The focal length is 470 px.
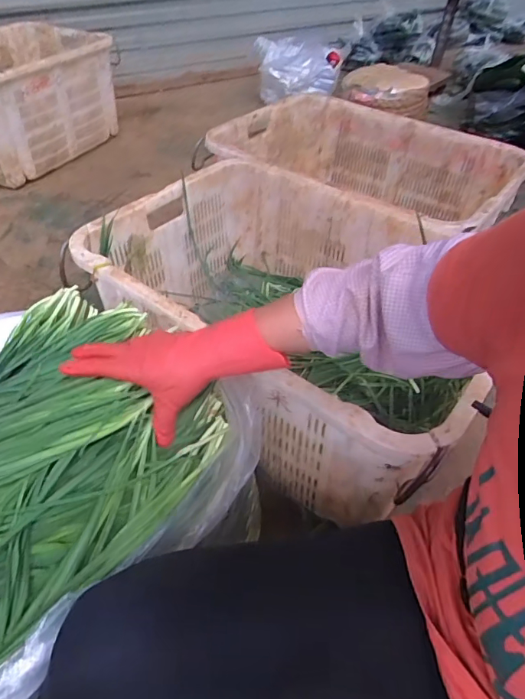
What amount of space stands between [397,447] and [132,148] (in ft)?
5.463

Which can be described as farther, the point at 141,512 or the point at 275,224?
the point at 275,224

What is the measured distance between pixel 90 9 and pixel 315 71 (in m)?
1.013

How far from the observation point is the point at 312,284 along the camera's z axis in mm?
451

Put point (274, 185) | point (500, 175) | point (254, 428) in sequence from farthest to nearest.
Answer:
point (500, 175), point (274, 185), point (254, 428)

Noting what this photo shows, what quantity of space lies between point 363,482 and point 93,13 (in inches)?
91.69

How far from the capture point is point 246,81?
7.859 feet

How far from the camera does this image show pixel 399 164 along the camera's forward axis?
49.32 inches

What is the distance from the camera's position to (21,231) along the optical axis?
1.300 metres

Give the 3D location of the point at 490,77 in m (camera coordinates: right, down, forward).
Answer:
(0.923, -1.099, 1.878)

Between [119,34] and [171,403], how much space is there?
2218 millimetres

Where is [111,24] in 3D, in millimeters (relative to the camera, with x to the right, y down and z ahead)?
(-669, -1438, 2059)

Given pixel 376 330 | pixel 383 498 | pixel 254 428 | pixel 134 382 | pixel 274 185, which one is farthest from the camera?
pixel 274 185

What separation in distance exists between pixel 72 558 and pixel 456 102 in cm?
237.6

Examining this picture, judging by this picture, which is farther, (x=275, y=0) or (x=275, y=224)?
(x=275, y=0)

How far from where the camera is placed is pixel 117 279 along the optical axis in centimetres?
68.9

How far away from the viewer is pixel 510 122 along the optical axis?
5.878 feet

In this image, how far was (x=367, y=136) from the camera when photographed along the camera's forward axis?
1.289m

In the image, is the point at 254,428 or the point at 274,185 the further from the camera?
the point at 274,185

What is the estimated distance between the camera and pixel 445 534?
430 millimetres

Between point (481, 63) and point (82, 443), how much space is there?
269.4 cm

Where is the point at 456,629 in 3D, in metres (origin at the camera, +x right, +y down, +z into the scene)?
(0.154, 0.221, 0.368)

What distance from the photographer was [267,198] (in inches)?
38.45
